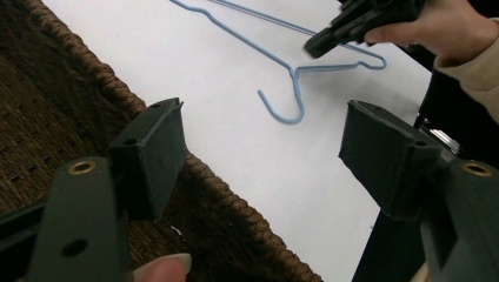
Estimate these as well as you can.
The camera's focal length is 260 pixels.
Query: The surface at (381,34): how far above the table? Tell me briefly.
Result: Measured up from the table, the surface at (381,34) is at 10.5cm.
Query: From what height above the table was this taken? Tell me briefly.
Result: The camera is 22.1cm above the table.
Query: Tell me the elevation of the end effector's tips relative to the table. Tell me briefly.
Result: The fingertips are 13.9cm off the table.
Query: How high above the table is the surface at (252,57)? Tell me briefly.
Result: Relative to the table, the height of the surface at (252,57) is 0.0cm.
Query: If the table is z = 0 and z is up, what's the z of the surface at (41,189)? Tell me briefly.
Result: Relative to the table, the height of the surface at (41,189) is 0.0cm.
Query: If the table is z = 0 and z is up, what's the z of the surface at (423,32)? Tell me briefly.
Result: The surface at (423,32) is 12.5cm above the table.
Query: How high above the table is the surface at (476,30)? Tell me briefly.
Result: Measured up from the table, the surface at (476,30) is at 14.6cm.
